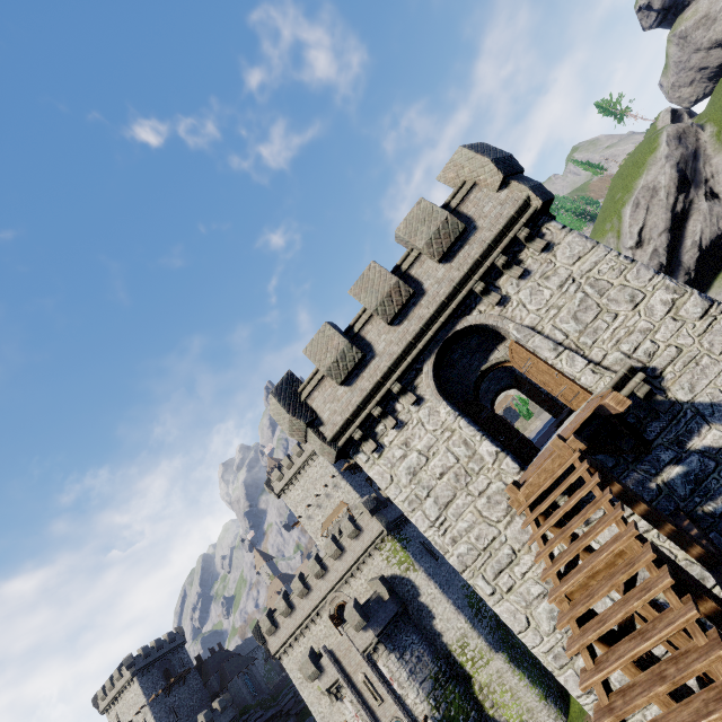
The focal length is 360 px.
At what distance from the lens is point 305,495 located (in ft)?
178

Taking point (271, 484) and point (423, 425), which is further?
point (271, 484)

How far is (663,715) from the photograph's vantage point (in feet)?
12.5

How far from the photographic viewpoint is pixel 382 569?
122 feet

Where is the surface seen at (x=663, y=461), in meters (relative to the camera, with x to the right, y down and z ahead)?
(7.37, 2.46, 8.79)

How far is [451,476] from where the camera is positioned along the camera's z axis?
1070 cm

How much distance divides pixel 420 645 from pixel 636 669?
35578 mm

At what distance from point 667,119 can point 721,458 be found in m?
92.1

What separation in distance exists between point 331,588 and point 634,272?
40709 millimetres

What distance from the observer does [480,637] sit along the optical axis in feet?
107

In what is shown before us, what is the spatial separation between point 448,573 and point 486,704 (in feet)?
33.3

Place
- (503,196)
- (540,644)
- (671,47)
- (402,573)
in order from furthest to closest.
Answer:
(671,47) > (402,573) > (503,196) > (540,644)

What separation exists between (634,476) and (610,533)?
152 centimetres

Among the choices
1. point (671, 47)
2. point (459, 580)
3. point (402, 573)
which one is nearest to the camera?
point (402, 573)

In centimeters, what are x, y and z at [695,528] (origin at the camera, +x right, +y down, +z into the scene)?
(681, 341, 735)

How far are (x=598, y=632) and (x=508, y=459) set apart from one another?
5431mm

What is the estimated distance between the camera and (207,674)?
220 feet

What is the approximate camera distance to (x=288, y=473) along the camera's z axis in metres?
55.4

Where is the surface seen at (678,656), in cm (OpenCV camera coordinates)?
(348, 324, 396)

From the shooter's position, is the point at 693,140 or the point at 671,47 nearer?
the point at 693,140

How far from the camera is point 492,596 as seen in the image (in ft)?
32.0

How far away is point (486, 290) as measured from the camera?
11062mm
